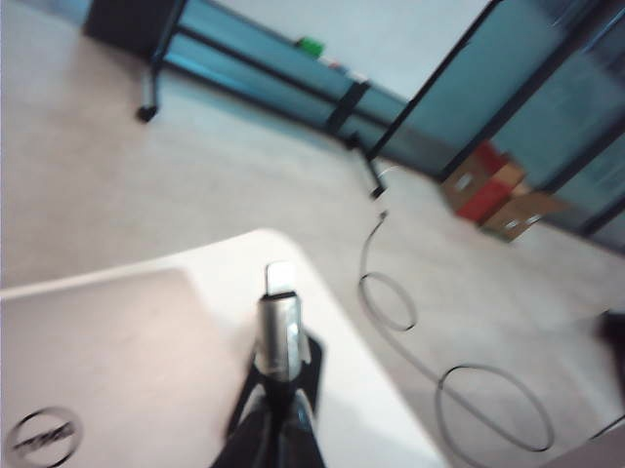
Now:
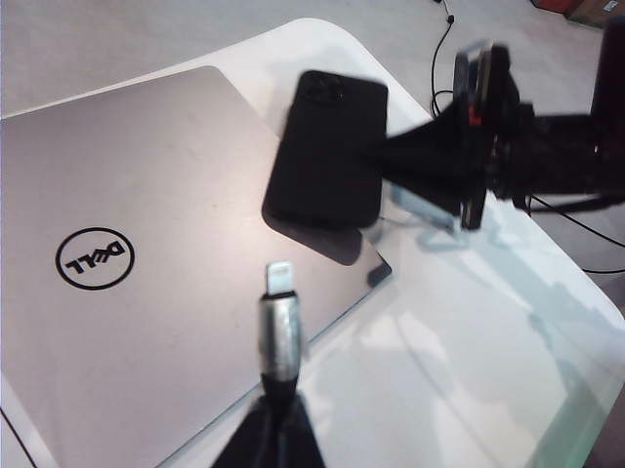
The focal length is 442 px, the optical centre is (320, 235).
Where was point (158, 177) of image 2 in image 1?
[115, 366]
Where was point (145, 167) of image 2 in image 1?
[106, 355]
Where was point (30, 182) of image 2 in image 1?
[7, 362]
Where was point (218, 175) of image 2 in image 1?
[166, 368]
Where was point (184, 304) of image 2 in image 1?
out of view
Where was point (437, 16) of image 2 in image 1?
[373, 209]
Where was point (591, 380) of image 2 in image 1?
out of view
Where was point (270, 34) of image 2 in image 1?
[232, 241]
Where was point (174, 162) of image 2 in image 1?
[131, 353]
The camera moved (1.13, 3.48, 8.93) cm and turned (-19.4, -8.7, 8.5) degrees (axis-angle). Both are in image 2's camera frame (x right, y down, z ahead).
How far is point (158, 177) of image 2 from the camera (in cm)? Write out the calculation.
In image 1: (115, 366)
Lens distortion: small
With the camera's turn undone = (115, 366) rotated by (19.4, 8.7, -8.5) degrees = (208, 231)
Shift in y = 231 - 177 = 54 px
Pixels from centre = 231 - 235 = -4 px
Depth = (focal length * move down - pixels from centre * move ahead) / shift = (442 * 3.48 - (-4) * 8.93) / 54 = (1538.16 - (-35.72)) / 54 = 1573.88 / 54 = 29.1 cm
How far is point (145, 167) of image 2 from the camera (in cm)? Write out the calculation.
In image 1: (106, 355)
Lens distortion: small
With the camera's turn undone = (106, 355) rotated by (19.4, 8.7, -8.5) degrees = (198, 223)
Shift in y = 223 - 167 = 56 px
Pixels from centre = 223 - 235 = -12 px
Depth = (focal length * move down - pixels from centre * move ahead) / shift = (442 * 3.48 - (-12) * 8.93) / 56 = (1538.16 - (-107.16)) / 56 = 1645.32 / 56 = 29.4 cm
